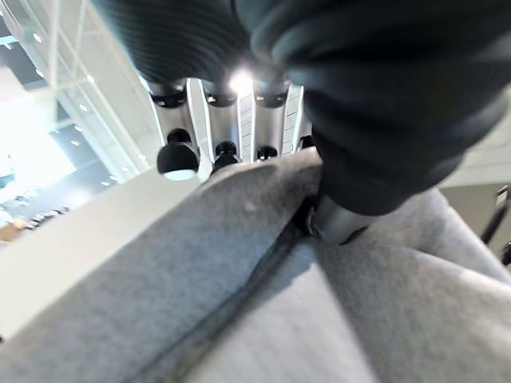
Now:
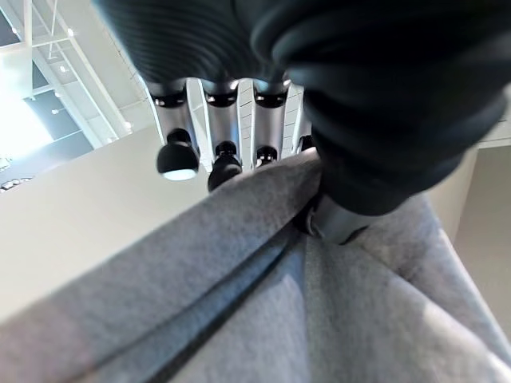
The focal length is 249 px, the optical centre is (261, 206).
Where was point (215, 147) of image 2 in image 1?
on the gripper
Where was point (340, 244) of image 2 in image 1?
on the gripper
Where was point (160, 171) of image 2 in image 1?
on the gripper
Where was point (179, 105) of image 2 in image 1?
on the gripper
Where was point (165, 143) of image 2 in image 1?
on the gripper
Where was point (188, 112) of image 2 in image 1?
on the gripper
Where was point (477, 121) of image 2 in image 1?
on the gripper
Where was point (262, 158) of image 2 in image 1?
on the gripper
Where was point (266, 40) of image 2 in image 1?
on the gripper
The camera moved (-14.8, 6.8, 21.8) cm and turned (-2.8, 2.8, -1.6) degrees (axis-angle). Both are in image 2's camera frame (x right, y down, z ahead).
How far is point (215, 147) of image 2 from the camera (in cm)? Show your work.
In image 1: it moves with the camera, so can't triangulate
Depth ≈ 16.5 cm
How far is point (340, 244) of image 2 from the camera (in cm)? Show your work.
In image 1: it moves with the camera, so can't triangulate
Depth ≈ 9.2 cm
